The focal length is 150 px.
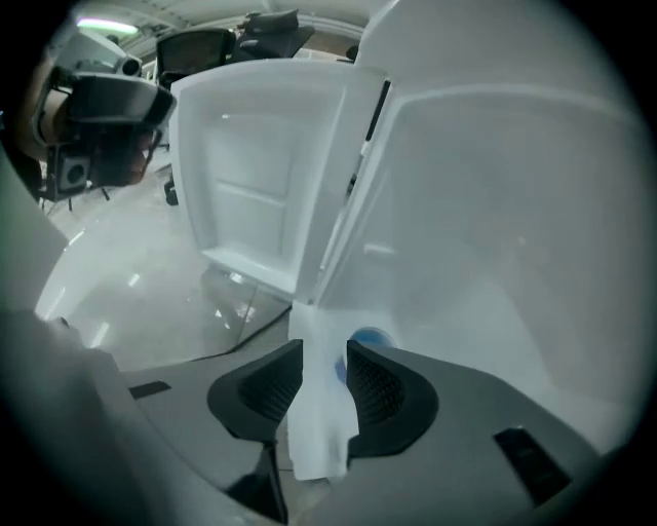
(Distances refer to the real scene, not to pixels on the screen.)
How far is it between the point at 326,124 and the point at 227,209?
0.21 meters

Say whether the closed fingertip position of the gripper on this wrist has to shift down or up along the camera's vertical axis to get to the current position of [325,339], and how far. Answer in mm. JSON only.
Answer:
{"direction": "down", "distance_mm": 88}

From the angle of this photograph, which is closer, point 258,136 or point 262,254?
point 258,136

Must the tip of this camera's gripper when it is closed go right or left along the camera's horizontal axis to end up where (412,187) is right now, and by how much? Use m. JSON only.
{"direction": "right", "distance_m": 0.082}

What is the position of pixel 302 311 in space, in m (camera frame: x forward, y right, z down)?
(0.291, -0.048, 0.096)

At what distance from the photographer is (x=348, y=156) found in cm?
12.5

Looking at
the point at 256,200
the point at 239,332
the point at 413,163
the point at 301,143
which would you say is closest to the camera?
the point at 413,163

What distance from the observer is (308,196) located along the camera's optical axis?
0.614 feet

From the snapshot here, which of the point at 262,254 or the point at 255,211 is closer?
the point at 255,211

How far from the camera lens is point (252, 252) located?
11.57 inches

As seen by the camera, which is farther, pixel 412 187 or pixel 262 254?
pixel 262 254

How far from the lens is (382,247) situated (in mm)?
171

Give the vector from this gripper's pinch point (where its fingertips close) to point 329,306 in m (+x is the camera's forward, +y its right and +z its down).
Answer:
(0.171, 0.010, 0.028)

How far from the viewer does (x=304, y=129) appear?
137 millimetres

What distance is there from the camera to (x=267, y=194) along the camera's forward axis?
0.673ft

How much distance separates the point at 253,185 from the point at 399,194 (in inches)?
7.68

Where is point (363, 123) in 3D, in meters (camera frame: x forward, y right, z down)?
(0.105, 0.031, -0.119)

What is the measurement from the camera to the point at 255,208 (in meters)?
0.23

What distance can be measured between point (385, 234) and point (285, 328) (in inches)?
10.23

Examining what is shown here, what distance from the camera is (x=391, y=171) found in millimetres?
115

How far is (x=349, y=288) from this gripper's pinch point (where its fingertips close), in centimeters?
13.1

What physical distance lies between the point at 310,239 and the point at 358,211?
3.05 inches

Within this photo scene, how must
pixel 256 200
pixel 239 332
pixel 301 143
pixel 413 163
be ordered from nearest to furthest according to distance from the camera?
pixel 413 163 → pixel 301 143 → pixel 256 200 → pixel 239 332

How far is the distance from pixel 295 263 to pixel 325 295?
0.08m

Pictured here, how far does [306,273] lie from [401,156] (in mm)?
197

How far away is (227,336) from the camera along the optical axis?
260 millimetres

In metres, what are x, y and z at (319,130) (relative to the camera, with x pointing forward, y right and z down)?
(0.133, -0.008, -0.137)
